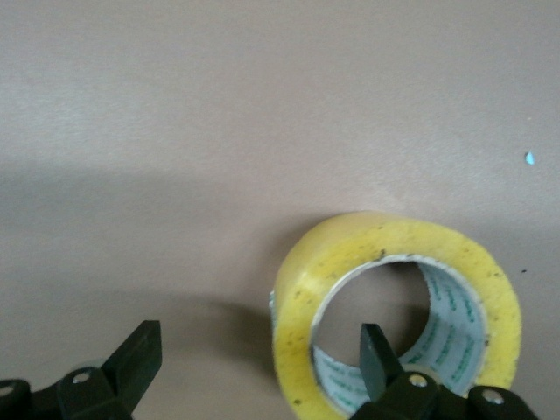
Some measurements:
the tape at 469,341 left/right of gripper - right
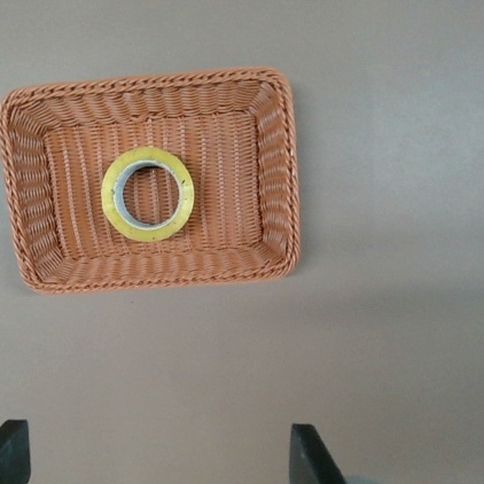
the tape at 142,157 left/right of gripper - left
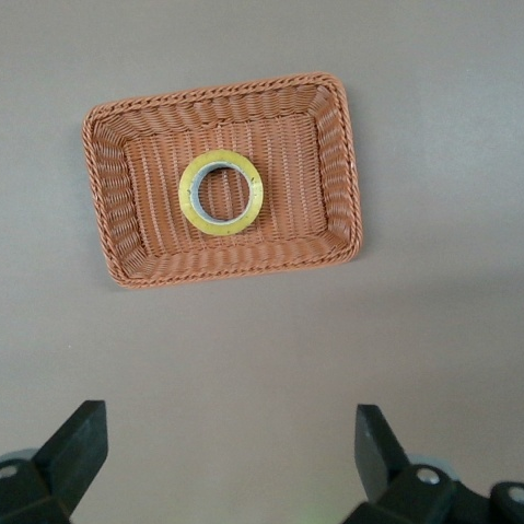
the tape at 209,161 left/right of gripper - left
